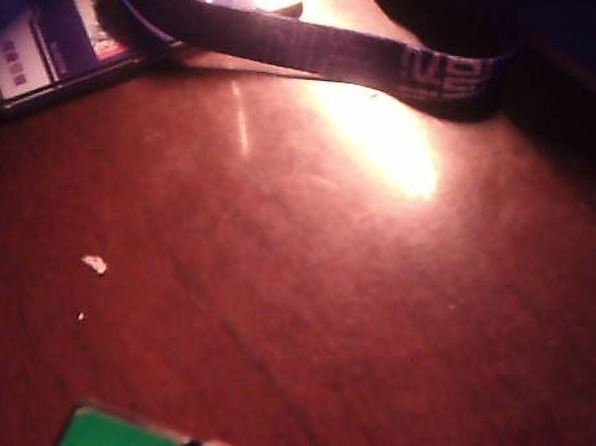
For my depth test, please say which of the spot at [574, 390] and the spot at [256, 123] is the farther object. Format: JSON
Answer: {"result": "spot at [256, 123]"}
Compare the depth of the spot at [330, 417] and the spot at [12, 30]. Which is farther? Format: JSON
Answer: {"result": "spot at [12, 30]"}
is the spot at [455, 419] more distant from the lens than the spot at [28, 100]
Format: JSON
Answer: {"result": false}
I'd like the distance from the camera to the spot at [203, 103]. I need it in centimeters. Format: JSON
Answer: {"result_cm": 18.7}
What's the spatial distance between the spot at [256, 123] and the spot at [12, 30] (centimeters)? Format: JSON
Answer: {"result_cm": 9.1}
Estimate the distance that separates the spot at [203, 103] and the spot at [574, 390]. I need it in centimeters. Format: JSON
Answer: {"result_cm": 13.0}
